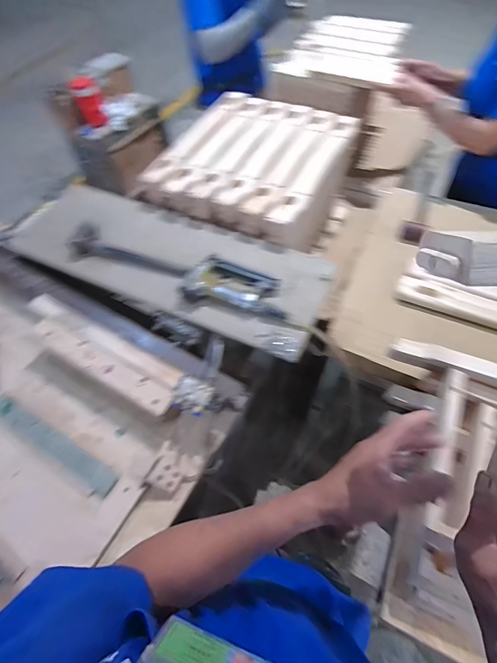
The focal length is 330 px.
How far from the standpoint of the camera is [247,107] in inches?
40.30

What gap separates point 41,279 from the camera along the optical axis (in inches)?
33.25

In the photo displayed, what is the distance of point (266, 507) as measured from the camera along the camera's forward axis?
36.8 cm

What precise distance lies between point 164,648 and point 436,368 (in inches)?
24.07

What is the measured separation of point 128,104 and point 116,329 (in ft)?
5.560

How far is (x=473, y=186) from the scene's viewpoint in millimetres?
1217

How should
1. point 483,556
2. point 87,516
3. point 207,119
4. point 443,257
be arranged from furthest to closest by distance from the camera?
1. point 207,119
2. point 87,516
3. point 483,556
4. point 443,257

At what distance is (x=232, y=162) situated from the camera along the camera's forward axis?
2.974 feet

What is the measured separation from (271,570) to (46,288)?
80.2cm

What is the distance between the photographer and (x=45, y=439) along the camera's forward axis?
683mm

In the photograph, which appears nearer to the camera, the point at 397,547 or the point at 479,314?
the point at 397,547

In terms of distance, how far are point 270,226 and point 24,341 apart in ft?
2.168

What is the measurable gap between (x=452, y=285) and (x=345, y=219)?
445 millimetres

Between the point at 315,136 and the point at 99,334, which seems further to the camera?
the point at 315,136

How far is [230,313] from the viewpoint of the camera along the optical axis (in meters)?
0.722

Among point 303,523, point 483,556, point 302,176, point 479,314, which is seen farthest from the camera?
point 302,176

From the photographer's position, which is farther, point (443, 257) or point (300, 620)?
point (300, 620)

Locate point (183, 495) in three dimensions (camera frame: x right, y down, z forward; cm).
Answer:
(-12.9, 32.8, 66.0)

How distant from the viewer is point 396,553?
0.633 metres

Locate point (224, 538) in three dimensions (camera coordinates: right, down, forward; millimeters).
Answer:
(-26, 224, 359)

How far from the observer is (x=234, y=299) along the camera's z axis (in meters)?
0.721

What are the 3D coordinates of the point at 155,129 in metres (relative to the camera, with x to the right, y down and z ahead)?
(-0.581, -1.264, 2.067)

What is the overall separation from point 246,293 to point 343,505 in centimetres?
48.0
